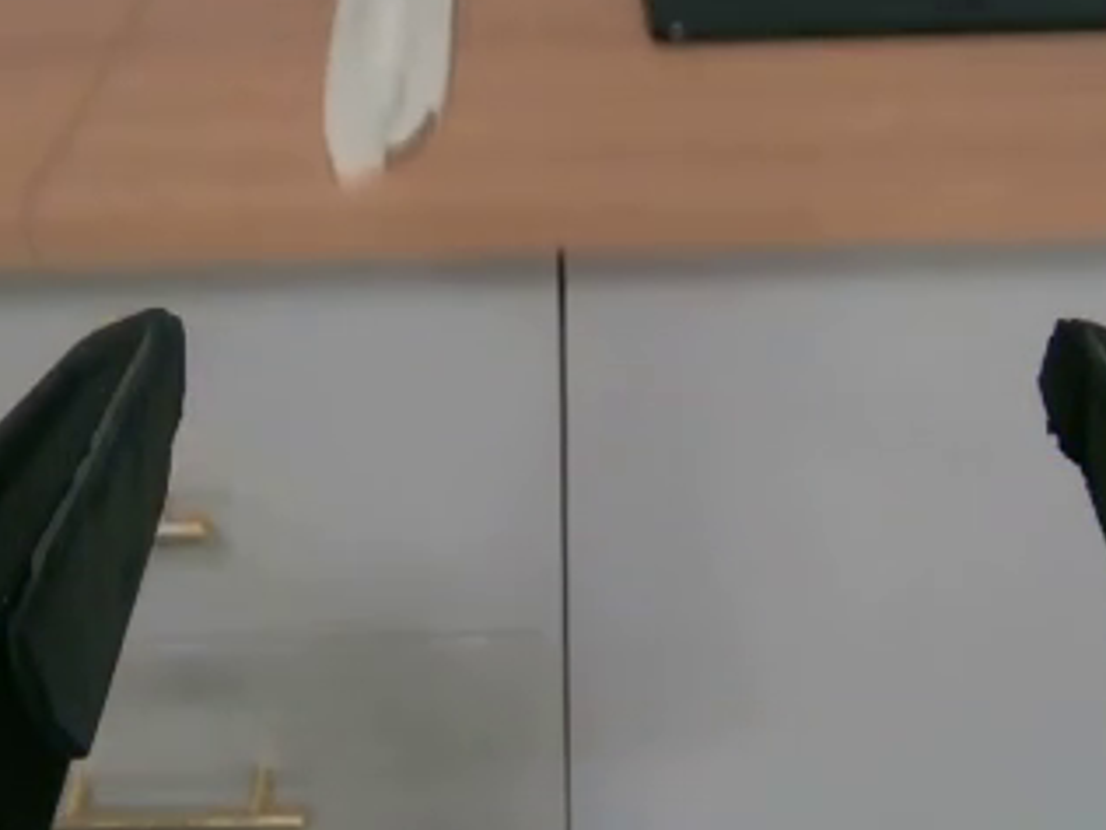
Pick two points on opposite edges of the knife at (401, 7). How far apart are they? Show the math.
Physical size ≈ 4.3 cm
Endpoints: (337, 0), (451, 14)
Size in pixels = √((451 − 337)² + (14 − 0)²) = 115 px
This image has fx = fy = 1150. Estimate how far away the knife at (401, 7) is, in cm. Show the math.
Depth = focal length × physical size ÷ size in pixels = 1150 × 4.3 ÷ 115 = 43.0 cm
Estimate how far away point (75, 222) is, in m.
0.343
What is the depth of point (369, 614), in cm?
50.5
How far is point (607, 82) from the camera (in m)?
0.387
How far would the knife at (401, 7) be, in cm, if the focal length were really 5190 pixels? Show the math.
Depth = focal length × physical size ÷ size in pixels = 5190 × 4.3 ÷ 115 = 194.1 cm
